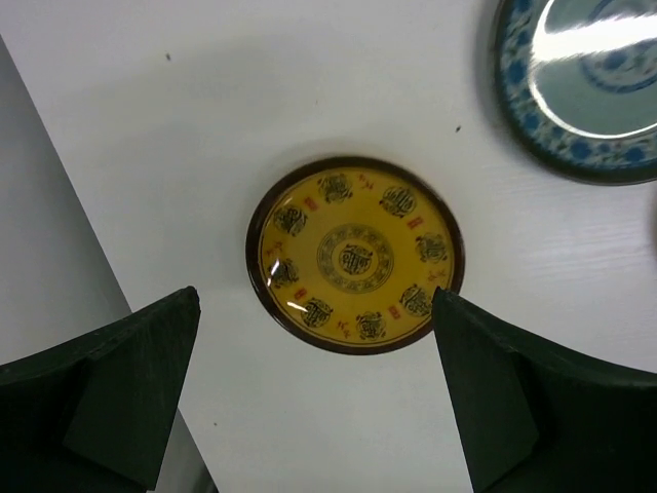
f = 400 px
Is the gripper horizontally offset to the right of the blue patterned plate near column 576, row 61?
no
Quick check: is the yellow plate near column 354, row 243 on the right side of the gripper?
yes
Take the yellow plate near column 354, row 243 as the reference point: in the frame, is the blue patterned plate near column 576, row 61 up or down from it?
up
